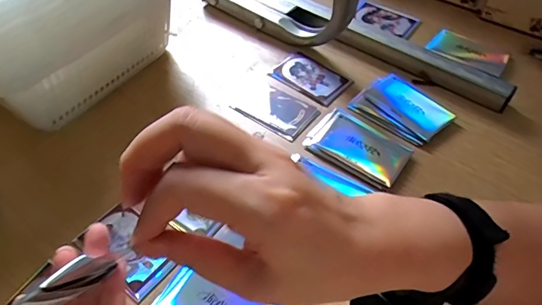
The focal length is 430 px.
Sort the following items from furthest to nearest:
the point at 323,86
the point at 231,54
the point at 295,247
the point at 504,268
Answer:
1. the point at 231,54
2. the point at 323,86
3. the point at 504,268
4. the point at 295,247

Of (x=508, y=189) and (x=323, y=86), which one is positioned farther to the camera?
(x=323, y=86)

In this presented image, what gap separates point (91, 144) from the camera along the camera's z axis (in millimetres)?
477

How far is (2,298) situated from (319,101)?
37.6cm

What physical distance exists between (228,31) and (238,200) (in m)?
0.496

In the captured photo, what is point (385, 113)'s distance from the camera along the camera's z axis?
19.41 inches

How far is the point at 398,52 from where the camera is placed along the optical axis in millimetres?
538

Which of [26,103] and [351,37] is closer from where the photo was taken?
[26,103]

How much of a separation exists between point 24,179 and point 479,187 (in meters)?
0.473

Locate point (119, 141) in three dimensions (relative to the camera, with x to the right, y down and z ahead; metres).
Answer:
(-0.169, -0.012, 0.479)

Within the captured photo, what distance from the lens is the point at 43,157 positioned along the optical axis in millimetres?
466

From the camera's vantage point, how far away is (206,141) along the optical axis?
0.176 m

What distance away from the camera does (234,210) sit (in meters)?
0.167

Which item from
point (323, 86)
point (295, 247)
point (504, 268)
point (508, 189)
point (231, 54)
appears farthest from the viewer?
point (231, 54)

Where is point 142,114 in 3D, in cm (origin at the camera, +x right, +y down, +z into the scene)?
(-15.1, -4.5, 50.4)

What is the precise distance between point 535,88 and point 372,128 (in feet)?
0.706

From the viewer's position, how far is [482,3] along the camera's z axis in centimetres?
60.3

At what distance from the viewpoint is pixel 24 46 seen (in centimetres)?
37.7

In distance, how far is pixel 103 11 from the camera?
17.13 inches

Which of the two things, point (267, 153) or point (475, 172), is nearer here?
point (267, 153)

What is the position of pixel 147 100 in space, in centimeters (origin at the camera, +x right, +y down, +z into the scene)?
(-15.1, -6.3, 52.1)

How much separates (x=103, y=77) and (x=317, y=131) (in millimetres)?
255

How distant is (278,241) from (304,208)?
0.017m
